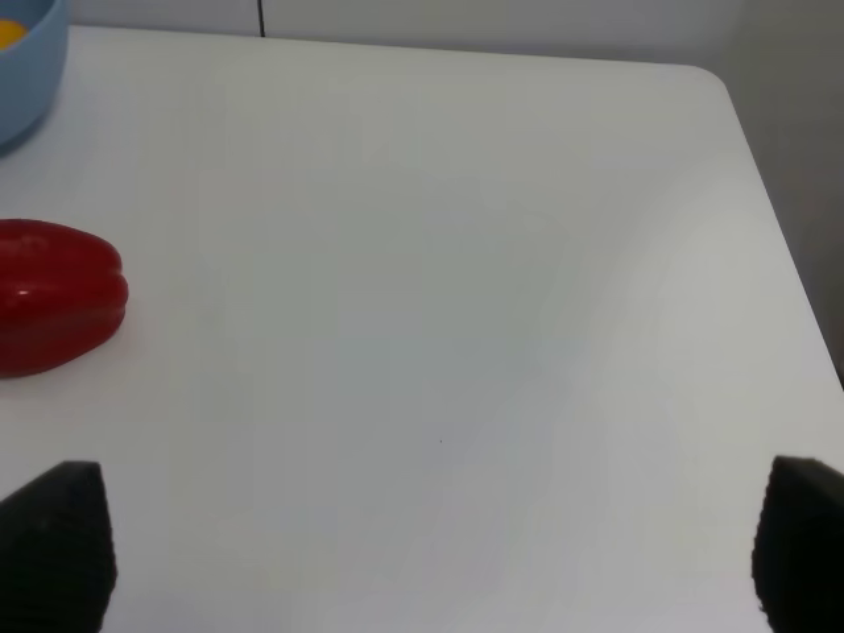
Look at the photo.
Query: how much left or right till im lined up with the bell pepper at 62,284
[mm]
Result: Left: 193 mm.
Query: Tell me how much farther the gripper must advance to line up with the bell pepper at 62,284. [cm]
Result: 30.3 cm.
